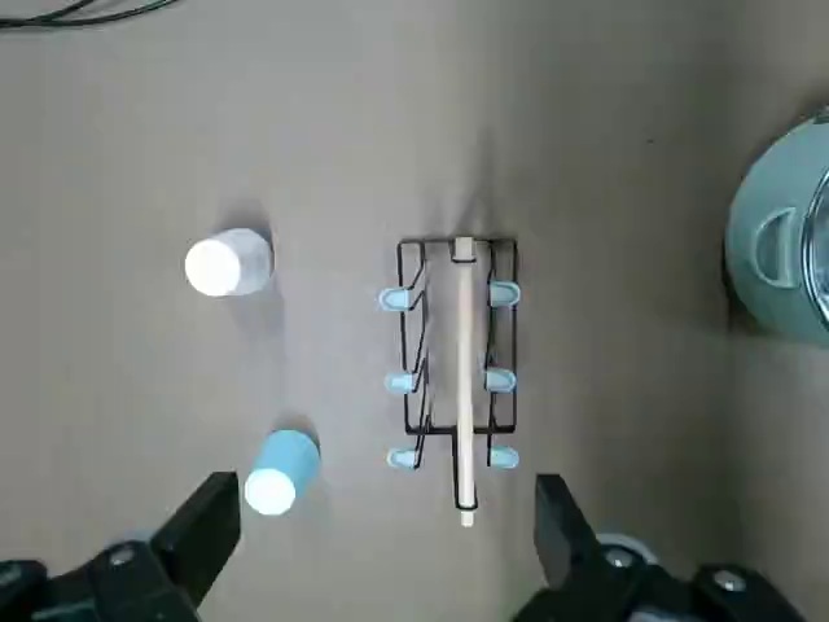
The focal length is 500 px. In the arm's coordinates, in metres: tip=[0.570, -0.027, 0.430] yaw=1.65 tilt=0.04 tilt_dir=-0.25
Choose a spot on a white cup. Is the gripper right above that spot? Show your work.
White cup: at (228, 264)
Spot straight below the gripper: (420, 302)
Gap right in the image ≈ -0.188 m
Gap up in the image ≈ 0.048 m
Image right, in the arm's axes = (cos(yaw), sin(yaw)) = (cos(1.65), sin(1.65)) = (-0.079, 0.997)
Image up, in the arm's axes = (-sin(yaw), cos(yaw)) = (-0.997, -0.079)
Move = gap right × image right + gap up × image up = -0.188 × (-0.079, 0.997) + 0.048 × (-0.997, -0.079) = (-0.033, -0.191) m
Goal = tip + move = (0.570, -0.027) + (-0.033, -0.191) = (0.537, -0.218) m
Distance to move = √((-0.033)² + (-0.191)²) = 0.194 m
Lined up (within 0.02 m)? 0.194 ≥ 0.02, so no
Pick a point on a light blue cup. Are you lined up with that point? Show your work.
Light blue cup: at (286, 467)
Spot straight below the gripper: (420, 302)
Gap right in the image ≈ -0.144 m
Gap up in the image ≈ -0.170 m
Image right, in the arm's axes = (cos(yaw), sin(yaw)) = (cos(1.65), sin(1.65)) = (-0.079, 0.997)
Image up, in the arm's axes = (-sin(yaw), cos(yaw)) = (-0.997, -0.079)
Move = gap right × image right + gap up × image up = -0.144 × (-0.079, 0.997) + (-0.170) × (-0.997, -0.079) = (0.181, -0.130) m
Goal = tip + move = (0.570, -0.027) + (0.181, -0.130) = (0.751, -0.157) m
Distance to move = √(0.181² + (-0.130)²) = 0.223 m
Lined up (within 0.02 m)? 0.223 ≥ 0.02, so no
